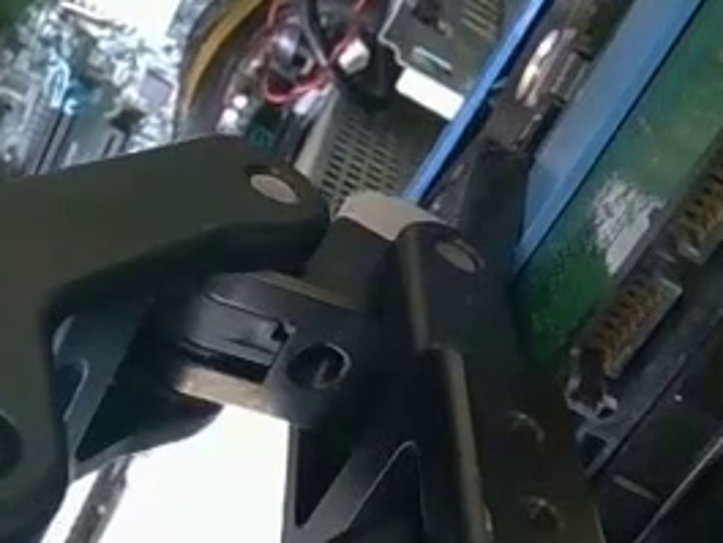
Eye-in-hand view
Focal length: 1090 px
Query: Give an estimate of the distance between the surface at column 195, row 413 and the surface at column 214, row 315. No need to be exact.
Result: 1 centimetre
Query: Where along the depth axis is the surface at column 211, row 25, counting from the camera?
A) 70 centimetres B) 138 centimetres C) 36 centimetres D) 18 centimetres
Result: C)
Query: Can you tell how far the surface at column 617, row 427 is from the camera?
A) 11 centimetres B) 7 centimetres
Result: A)
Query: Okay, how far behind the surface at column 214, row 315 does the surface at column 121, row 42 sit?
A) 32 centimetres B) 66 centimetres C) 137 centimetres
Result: A)
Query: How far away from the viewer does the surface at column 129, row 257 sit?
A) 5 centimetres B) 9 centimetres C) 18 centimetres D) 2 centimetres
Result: B)
